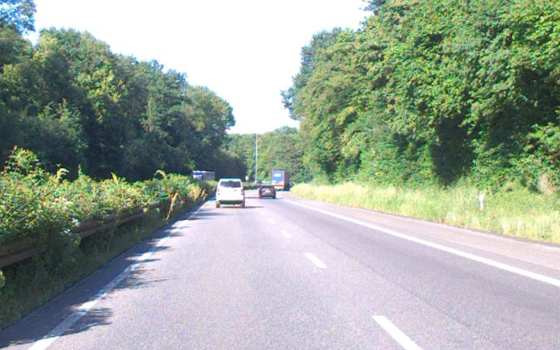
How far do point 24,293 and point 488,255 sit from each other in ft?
40.5

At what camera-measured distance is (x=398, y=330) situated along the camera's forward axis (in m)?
11.7

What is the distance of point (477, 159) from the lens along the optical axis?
54519 mm

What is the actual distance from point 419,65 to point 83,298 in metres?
39.7

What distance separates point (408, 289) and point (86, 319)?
5.51 m

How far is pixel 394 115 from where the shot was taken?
69229 mm

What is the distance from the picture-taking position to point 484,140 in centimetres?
5159

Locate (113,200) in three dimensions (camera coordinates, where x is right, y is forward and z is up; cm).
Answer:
(-382, 2558, -56)

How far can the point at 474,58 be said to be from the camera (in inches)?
1710

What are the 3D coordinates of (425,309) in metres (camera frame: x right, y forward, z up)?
(1.77, 13.73, -1.56)

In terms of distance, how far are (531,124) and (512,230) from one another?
38.6ft

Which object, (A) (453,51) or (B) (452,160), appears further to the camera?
(B) (452,160)

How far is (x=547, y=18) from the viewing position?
103 ft

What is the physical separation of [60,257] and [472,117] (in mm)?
35436

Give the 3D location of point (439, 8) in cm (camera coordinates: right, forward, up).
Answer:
(771, 5455, 765)

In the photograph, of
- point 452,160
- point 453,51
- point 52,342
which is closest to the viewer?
point 52,342

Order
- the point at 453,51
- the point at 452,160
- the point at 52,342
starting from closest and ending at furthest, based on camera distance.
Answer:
the point at 52,342, the point at 453,51, the point at 452,160

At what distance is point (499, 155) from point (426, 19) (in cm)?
729

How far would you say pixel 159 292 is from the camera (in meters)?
15.2

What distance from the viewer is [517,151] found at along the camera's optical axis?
47.0 metres

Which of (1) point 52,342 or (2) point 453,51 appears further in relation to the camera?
(2) point 453,51

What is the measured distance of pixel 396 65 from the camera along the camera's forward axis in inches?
2246
